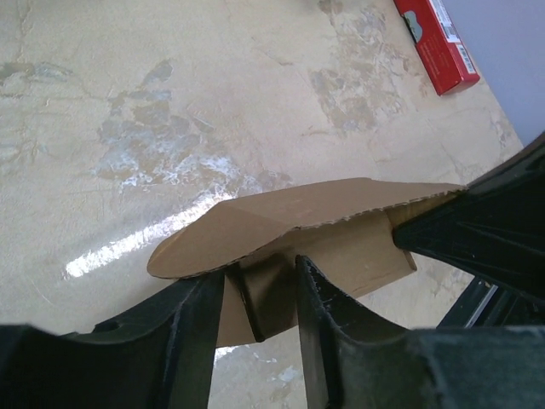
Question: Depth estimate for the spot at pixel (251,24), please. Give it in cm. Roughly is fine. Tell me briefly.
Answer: Roughly 33 cm from the viewpoint.

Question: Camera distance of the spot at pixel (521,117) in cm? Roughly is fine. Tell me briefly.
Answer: I'd estimate 59 cm.

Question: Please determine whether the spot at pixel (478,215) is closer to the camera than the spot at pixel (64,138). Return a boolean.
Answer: true

